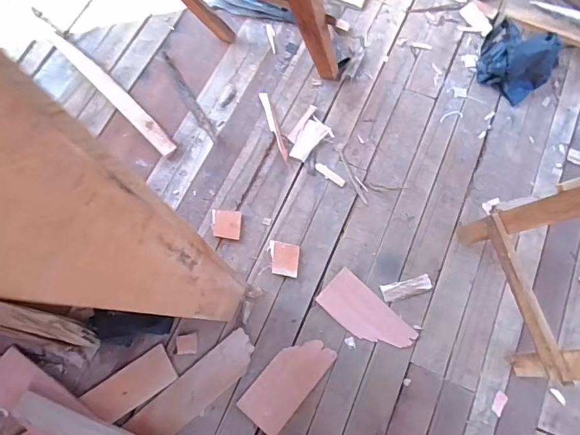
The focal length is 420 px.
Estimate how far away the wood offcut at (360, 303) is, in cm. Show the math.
Opposite edges: (334, 276), (411, 346)
Physical span ≈ 26.0 cm
Span in pixels = √((411 - 334)² + (346 - 276)²) = 104 px
Depth = focal length · physical span / span in pixels = 420 · 26.0 / 104 = 105.0 cm
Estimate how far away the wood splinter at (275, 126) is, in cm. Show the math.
Opposite edges: (261, 92), (286, 161)
Physical span ≈ 21.2 cm
Span in pixels = √((286 - 261)² + (161 - 92)²) = 73 px
Depth = focal length · physical span / span in pixels = 420 · 21.2 / 73 = 122.0 cm
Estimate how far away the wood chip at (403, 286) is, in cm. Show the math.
Opposite edges: (382, 294), (431, 281)
Physical span ≈ 13.1 cm
Span in pixels = √((431 - 382)² + (294 - 281)²) = 51 px
Depth = focal length · physical span / span in pixels = 420 · 13.1 / 51 = 107.9 cm
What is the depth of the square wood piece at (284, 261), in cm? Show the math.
Opposite edges: (284, 242), (284, 276)
Physical span ≈ 8.8 cm
Span in pixels = 276 - 242 = 34 px
Depth = focal length · physical span / span in pixels = 420 · 8.8 / 34 = 108.7 cm
